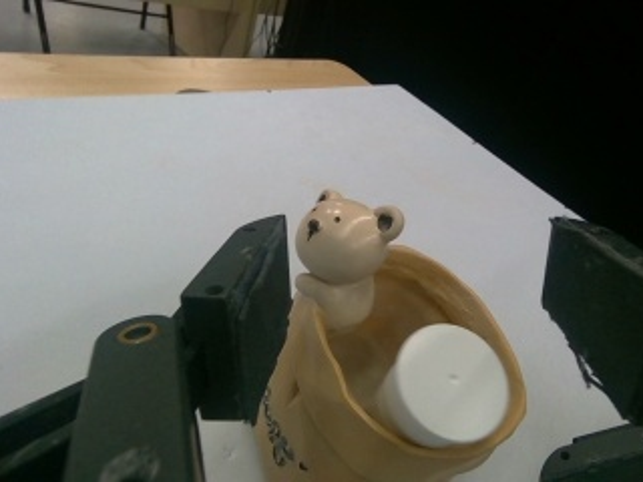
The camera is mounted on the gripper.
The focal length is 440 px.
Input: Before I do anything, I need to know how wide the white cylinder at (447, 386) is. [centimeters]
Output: Probably around 2.7 cm.
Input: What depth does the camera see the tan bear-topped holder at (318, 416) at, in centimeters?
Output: That's 11.7 cm.
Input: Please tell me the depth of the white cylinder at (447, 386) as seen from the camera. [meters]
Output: Estimated at 0.098 m.
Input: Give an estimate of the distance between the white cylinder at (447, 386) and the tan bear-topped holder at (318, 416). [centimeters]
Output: I'd say 3.9 cm.
